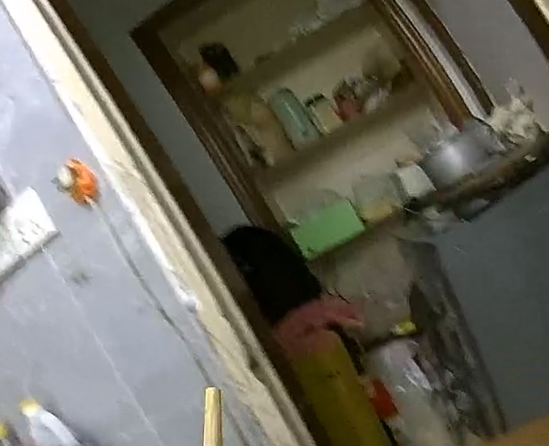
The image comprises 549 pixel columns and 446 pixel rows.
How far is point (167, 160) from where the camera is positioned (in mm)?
831

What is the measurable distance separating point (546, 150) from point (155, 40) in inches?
61.49

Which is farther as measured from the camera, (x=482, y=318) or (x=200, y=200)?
(x=200, y=200)

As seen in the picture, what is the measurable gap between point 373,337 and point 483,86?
3.341 ft

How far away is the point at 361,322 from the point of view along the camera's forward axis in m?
1.775

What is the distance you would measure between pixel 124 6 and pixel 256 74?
65.1cm

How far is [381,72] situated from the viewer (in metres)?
1.936

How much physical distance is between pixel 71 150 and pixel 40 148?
59mm

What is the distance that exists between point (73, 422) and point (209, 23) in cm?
176.9

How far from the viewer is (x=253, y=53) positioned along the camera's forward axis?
201.1 centimetres

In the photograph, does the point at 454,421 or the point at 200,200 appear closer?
the point at 454,421

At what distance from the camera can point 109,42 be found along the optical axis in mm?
1981

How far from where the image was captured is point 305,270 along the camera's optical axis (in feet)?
6.014

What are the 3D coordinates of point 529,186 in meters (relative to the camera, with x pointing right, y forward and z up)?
(0.539, 0.962, 0.106)

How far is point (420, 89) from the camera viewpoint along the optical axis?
189.7 cm

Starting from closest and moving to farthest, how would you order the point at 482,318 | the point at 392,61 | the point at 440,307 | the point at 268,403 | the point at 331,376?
the point at 268,403, the point at 482,318, the point at 440,307, the point at 331,376, the point at 392,61

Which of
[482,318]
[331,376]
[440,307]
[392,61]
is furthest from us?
[392,61]

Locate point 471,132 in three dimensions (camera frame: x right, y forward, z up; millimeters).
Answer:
(557, 1325, 280)

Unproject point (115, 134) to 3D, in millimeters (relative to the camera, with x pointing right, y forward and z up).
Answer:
(-235, 726, 142)

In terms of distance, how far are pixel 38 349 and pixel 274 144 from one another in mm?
1399

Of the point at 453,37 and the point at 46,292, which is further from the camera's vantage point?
the point at 453,37

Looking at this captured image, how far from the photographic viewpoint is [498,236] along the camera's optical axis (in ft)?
3.182

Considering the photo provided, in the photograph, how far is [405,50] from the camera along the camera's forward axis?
6.024ft
